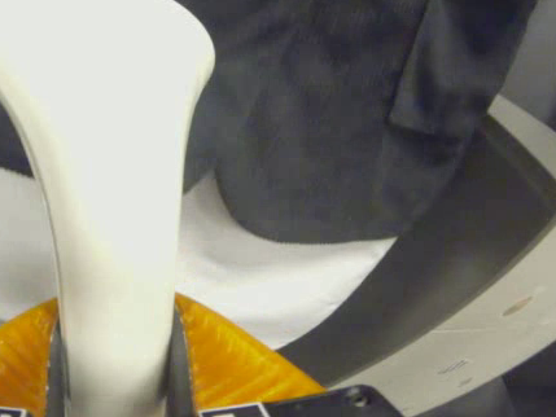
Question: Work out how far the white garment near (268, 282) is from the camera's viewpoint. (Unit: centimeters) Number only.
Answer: 29.6

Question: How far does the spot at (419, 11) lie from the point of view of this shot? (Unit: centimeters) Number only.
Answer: 20.3

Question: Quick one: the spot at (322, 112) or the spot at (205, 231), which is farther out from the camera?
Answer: spot at (205, 231)

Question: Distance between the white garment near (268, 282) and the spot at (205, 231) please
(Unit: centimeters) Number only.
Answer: 7.0

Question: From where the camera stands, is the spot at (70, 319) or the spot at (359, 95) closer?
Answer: spot at (70, 319)

